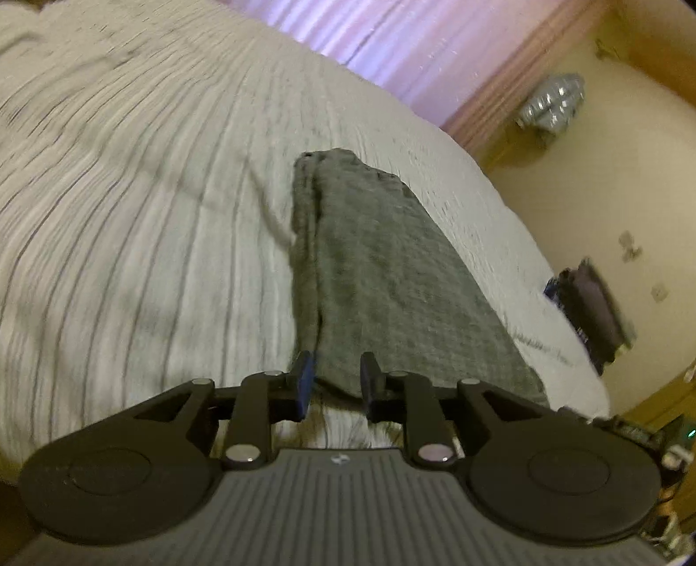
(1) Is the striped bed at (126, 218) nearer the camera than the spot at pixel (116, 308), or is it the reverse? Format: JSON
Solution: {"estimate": "spot at pixel (116, 308)"}
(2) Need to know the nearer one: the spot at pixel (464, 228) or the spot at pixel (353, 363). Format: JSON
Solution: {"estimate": "spot at pixel (353, 363)"}
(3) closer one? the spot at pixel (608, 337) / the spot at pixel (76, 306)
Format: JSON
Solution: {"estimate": "spot at pixel (76, 306)"}
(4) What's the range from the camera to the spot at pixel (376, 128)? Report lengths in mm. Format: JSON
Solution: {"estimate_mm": 760}
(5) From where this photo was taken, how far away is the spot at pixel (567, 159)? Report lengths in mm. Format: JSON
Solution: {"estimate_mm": 1829}
